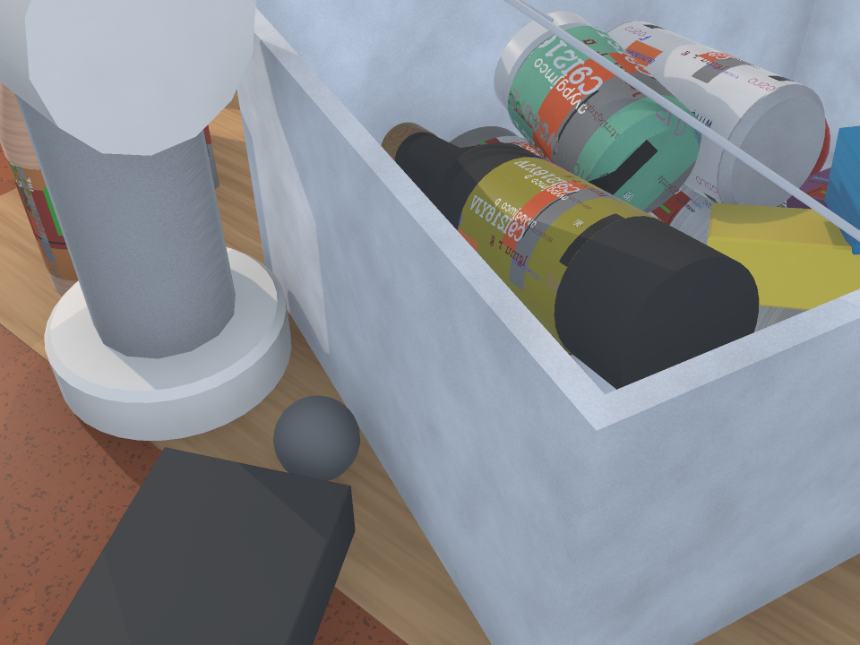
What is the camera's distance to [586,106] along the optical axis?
0.398m

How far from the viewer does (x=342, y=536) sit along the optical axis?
0.388 meters

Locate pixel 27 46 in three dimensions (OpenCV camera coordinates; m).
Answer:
(-0.132, -0.090, 0.300)

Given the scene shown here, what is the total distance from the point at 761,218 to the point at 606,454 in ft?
0.732

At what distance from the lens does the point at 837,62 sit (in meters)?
0.606

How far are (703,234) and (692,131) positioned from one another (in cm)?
9.5

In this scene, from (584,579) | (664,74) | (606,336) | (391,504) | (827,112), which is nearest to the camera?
(584,579)

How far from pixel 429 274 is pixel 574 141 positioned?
13.4 centimetres

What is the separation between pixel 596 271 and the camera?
0.318 meters

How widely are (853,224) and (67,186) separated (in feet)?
1.069

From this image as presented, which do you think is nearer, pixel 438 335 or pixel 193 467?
pixel 438 335

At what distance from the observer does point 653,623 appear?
0.334 metres

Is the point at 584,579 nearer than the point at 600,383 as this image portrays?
Yes

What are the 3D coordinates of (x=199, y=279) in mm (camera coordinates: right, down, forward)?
(-107, -20, 426)

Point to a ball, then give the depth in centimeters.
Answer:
(316,438), 40.4 centimeters

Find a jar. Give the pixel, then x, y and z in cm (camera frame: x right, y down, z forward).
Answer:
(595, 113), at (7.1, -9.0, 39.4)

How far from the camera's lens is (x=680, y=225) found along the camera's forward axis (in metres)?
0.491

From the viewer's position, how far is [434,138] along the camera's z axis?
46.6 cm

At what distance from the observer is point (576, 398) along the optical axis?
0.783ft
